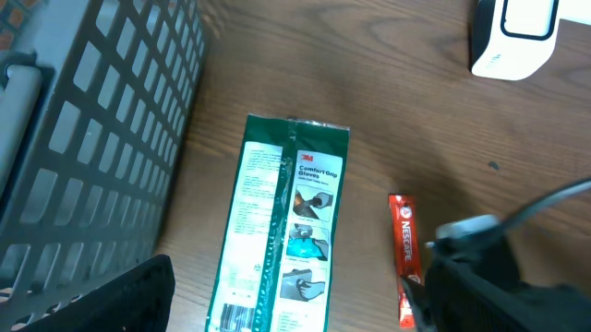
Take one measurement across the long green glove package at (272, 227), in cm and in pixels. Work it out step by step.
Actual size: about 13.1 cm
Opposite edges: (227, 222), (334, 234)
Size in the image = sqrt((334 - 227)^2 + (234 - 222)^2) = 108 px
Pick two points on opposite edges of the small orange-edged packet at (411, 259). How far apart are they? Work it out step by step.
Actual size: about 3.0 cm
Opposite edges: (395, 261), (420, 259)
Size in the image = sqrt((420 - 395)^2 + (261 - 259)^2) = 25 px
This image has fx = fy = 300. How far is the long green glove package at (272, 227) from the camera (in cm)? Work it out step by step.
Depth = focal length * actual size / size in the image = 300 * 13.1 / 108 = 36.4 cm
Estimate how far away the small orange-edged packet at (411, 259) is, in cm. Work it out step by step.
Depth = focal length * actual size / size in the image = 300 * 3.0 / 25 = 36.0 cm
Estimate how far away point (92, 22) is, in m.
0.155
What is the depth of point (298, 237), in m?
0.358
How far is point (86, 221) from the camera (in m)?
0.186
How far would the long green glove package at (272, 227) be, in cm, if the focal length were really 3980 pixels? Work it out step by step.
Depth = focal length * actual size / size in the image = 3980 * 13.1 / 108 = 482.8 cm
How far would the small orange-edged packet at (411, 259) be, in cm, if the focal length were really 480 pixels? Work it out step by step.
Depth = focal length * actual size / size in the image = 480 * 3.0 / 25 = 57.6 cm
